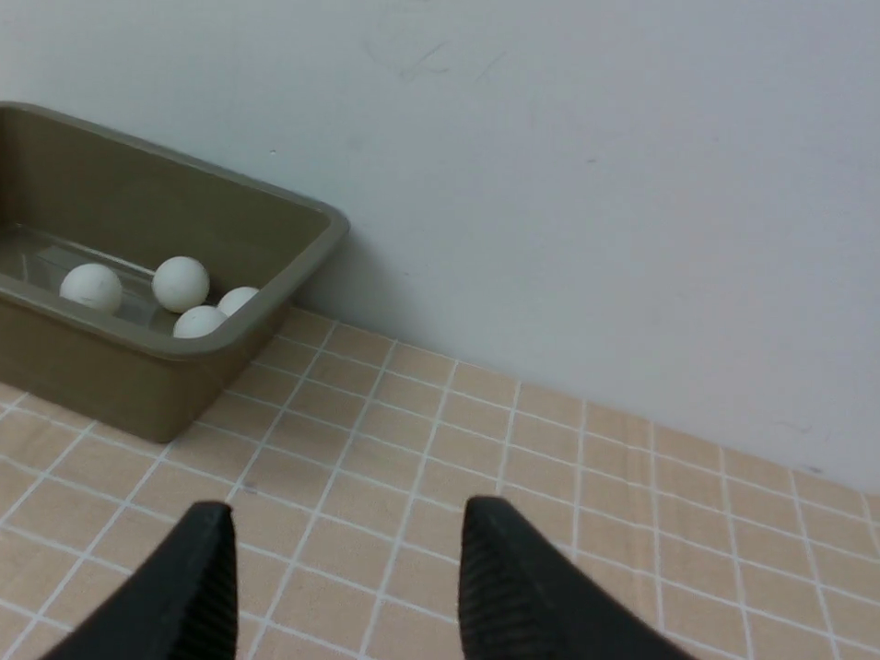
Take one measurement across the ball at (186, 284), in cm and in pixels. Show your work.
True span: about 3.9 cm
Endpoints: (152, 284), (208, 284)
Span in pixels = 208 - 152 = 56 px
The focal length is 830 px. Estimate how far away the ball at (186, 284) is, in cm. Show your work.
Depth = focal length * true span / span in pixels = 830 * 3.9 / 56 = 57.8 cm
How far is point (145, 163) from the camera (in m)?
0.614
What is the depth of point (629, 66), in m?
0.494
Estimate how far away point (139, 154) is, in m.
0.612
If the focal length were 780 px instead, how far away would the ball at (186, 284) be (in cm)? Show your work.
Depth = focal length * true span / span in pixels = 780 * 3.9 / 56 = 54.3 cm
